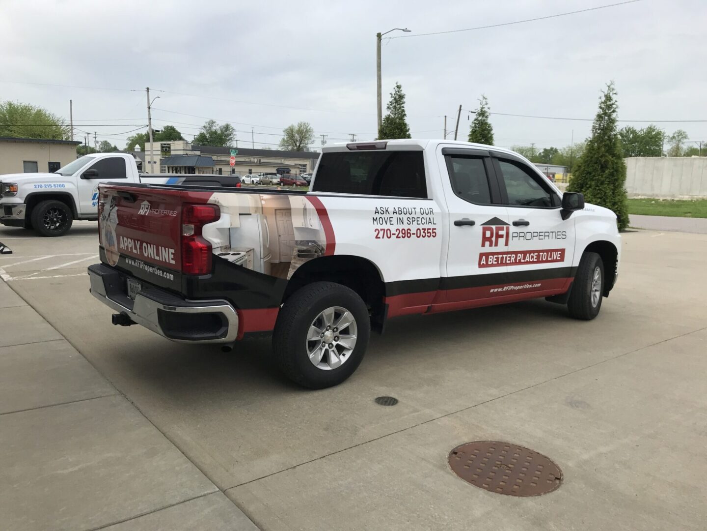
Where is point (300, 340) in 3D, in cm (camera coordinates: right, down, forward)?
(-38, 53, 421)

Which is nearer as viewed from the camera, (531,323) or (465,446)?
(465,446)

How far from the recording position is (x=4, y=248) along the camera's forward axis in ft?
30.6

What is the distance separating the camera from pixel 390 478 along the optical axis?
10.6 feet

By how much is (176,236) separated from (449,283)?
7.99 ft

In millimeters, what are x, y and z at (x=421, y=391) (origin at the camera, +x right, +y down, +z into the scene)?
(521, 968, 4559)

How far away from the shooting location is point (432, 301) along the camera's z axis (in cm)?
515

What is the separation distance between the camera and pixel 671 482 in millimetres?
3279

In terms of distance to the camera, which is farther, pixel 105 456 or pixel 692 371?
pixel 692 371

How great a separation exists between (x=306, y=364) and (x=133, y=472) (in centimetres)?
143

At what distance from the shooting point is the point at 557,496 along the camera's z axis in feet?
10.2

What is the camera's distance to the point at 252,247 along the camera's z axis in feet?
12.7

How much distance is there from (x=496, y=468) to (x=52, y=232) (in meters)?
12.7

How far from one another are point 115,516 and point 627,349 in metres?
4.86

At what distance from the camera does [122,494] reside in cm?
300

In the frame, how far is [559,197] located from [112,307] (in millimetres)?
4498

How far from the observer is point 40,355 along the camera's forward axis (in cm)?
513

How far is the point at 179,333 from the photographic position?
3814mm

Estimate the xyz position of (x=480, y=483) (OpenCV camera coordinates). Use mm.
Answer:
(696, 1186, 3225)

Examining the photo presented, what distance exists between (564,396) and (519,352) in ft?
3.69

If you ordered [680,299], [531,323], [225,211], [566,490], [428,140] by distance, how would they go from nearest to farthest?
[566,490] < [225,211] < [428,140] < [531,323] < [680,299]

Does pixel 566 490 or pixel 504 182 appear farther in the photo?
pixel 504 182

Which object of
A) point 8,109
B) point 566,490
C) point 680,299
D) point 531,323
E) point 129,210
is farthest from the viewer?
point 8,109
